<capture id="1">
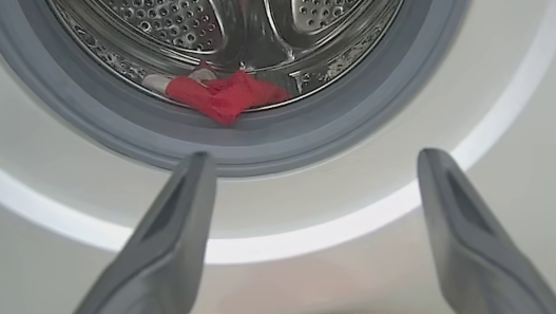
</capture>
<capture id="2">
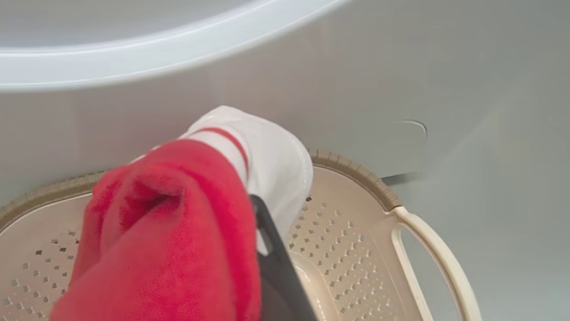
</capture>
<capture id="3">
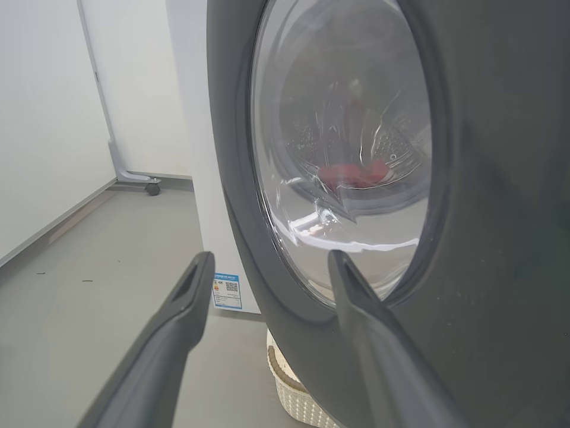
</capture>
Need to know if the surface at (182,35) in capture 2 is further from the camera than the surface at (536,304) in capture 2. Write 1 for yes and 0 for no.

0

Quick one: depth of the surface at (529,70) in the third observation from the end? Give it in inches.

13.5

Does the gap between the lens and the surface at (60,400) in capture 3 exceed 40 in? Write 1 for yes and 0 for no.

0

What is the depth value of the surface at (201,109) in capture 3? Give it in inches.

16.2

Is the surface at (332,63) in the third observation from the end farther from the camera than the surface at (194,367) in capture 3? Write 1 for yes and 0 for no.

0

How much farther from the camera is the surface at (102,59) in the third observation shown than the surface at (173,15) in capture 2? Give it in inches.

29.9

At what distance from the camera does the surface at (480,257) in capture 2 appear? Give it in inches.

16.6

